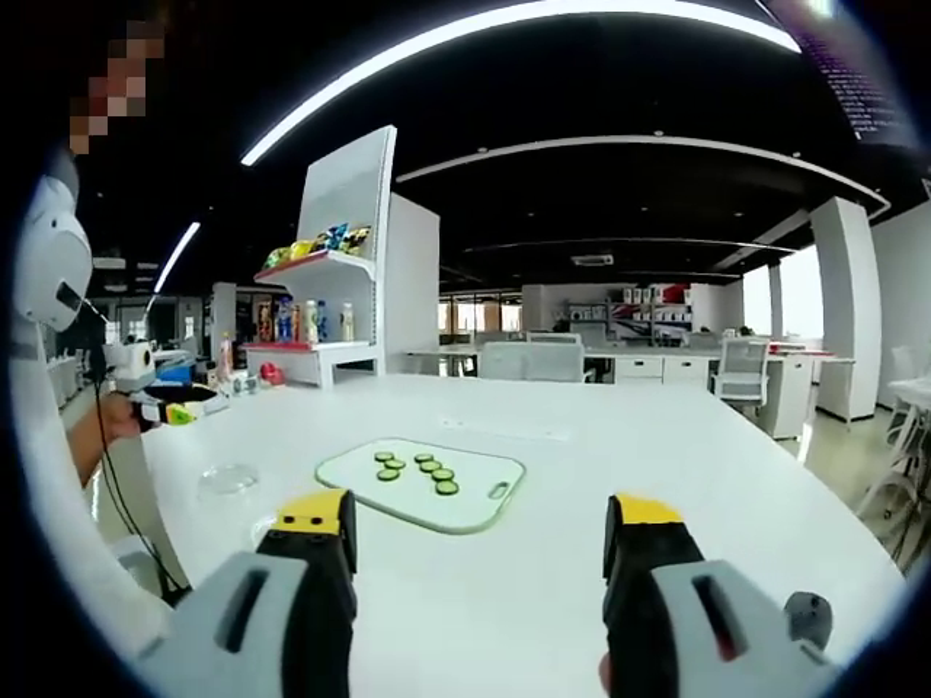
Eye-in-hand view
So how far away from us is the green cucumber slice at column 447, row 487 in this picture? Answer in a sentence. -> The image puts the green cucumber slice at column 447, row 487 at a depth of 0.366m.
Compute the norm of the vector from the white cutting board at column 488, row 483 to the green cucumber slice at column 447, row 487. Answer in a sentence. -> The distance of the white cutting board at column 488, row 483 from the green cucumber slice at column 447, row 487 is about 0.058m.
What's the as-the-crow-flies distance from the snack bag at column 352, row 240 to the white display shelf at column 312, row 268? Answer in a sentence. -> The white display shelf at column 312, row 268 lies at a distance from the snack bag at column 352, row 240 of about 0.232m.
